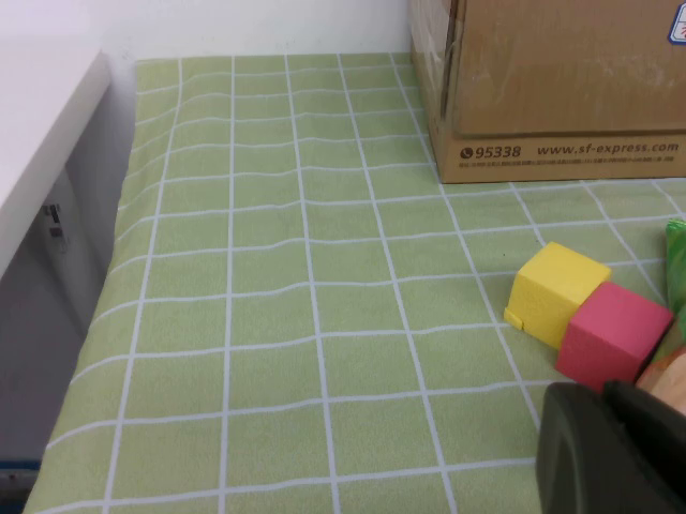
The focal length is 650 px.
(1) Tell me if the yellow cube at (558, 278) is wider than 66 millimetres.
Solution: No.
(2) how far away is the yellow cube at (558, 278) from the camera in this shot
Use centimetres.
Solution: Roughly 32 centimetres.
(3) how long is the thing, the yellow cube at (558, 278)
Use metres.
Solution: Roughly 0.05 metres.
